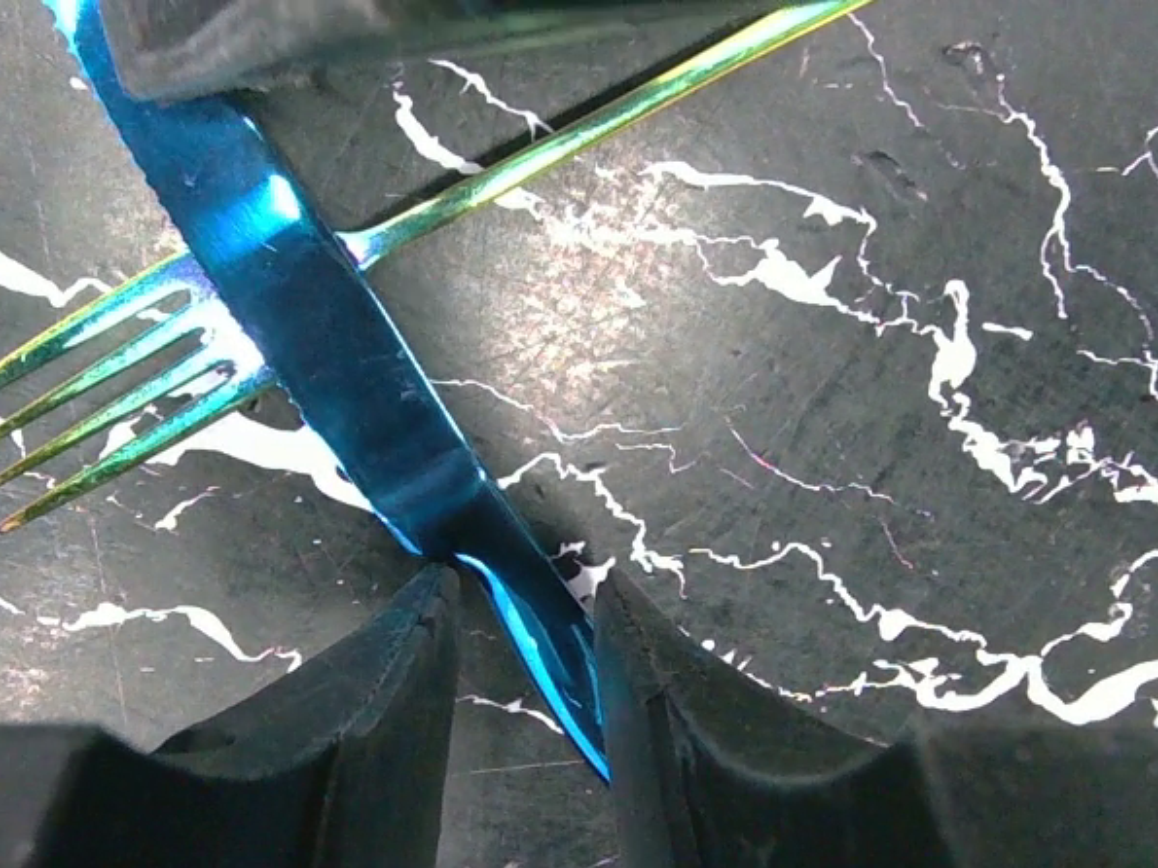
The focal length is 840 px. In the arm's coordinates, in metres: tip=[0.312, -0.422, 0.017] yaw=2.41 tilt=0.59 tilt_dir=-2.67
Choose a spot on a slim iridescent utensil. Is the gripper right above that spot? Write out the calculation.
Slim iridescent utensil: at (226, 359)
Where the gripper would land: (520, 571)
Error right in the picture ≈ -0.046 m
Error up in the picture ≈ 0.041 m
Picture right, in the arm's axes = (cos(yaw), sin(yaw)) = (cos(2.41), sin(2.41)) = (-0.744, 0.668)
Picture up, in the arm's axes = (-sin(yaw), cos(yaw)) = (-0.668, -0.744)
Move = error right · picture right + error up · picture up = -0.046 · (-0.744, 0.668) + 0.041 · (-0.668, -0.744) = (0.007, -0.061) m
Target = tip + move = (0.312, -0.422) + (0.007, -0.061) = (0.319, -0.483) m
Length of the move = √(0.007² + (-0.061)²) = 0.061 m
Lined up (within 0.02 m)? 0.061 ≥ 0.02, so no
